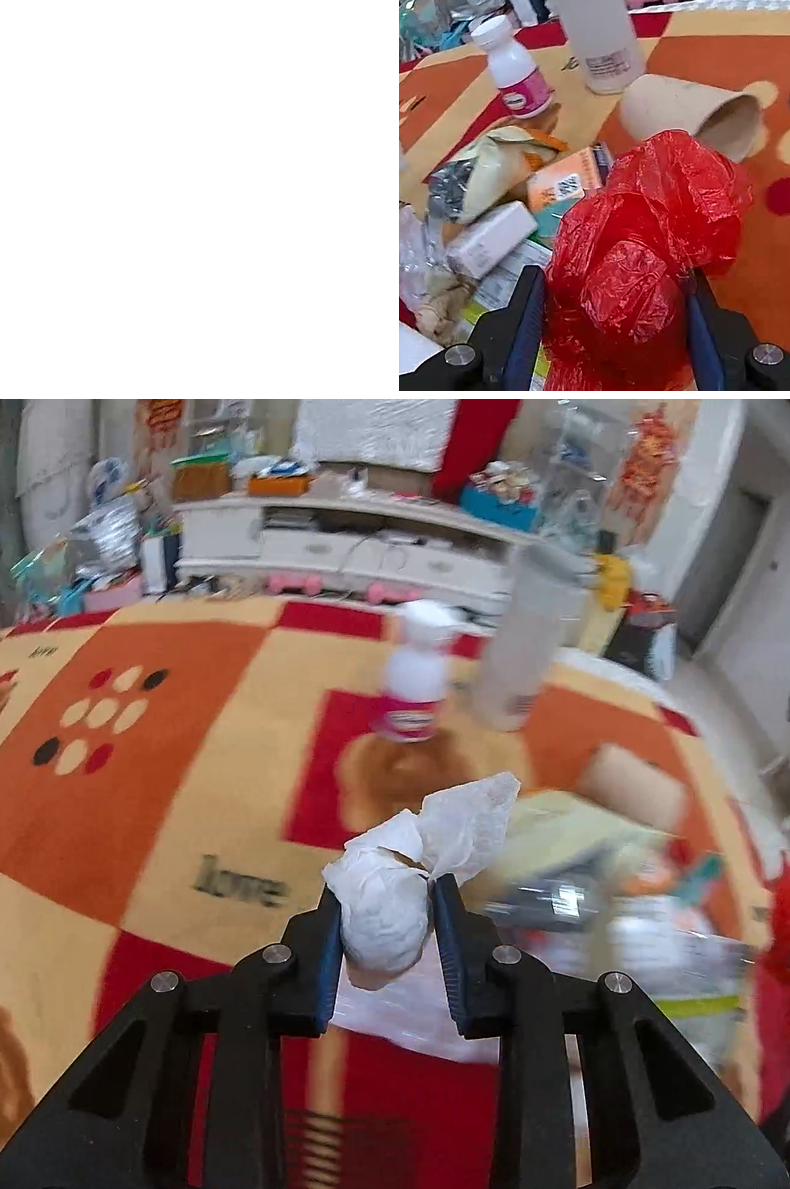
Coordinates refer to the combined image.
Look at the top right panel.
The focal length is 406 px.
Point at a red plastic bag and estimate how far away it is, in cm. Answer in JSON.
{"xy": [634, 261], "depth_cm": 10.4}
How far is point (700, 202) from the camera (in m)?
0.118
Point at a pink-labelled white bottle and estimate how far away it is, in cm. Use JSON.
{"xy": [517, 78], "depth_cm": 39.8}
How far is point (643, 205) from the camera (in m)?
0.115
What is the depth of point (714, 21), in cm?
44.0
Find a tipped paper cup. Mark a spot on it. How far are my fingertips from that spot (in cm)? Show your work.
Where the fingertips would meet: pixel (607, 285), depth ≈ 12.9 cm
Tipped paper cup: pixel (687, 114), depth ≈ 25.4 cm
Ahead = object depth - fingertip depth = 25.4 - 12.9 = 12.5 cm
Right of the fingertips ≈ 5.2 cm
Down from the fingertips ≈ -7.5 cm
Straight-line distance = sqrt(ahead^2 + right^2 + down^2) = sqrt(12.5^2 + 5.2^2 + (-7.5)^2) = 15.5 cm
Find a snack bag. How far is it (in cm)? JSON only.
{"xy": [496, 170], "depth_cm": 23.5}
